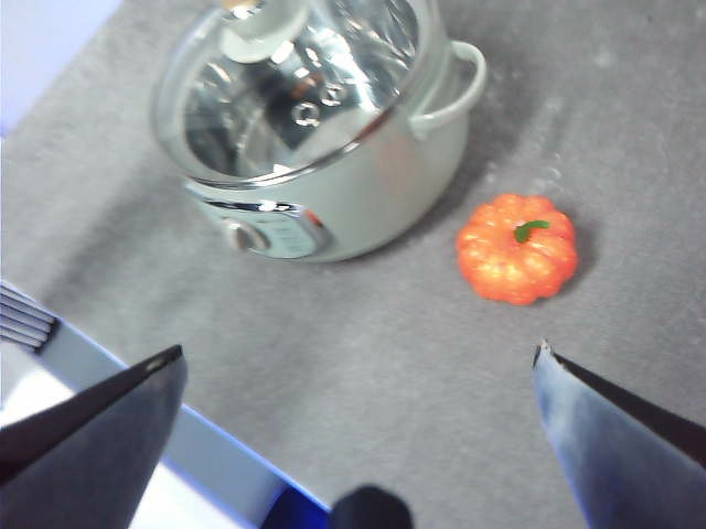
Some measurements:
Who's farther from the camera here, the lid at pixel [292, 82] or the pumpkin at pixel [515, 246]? the lid
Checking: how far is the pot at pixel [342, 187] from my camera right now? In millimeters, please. around 339 millimeters
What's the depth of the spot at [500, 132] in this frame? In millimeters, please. around 449 millimeters
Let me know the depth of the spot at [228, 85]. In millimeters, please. around 472 millimeters
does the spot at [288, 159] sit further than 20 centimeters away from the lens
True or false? true
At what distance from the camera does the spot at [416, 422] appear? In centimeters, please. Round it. around 36 centimeters
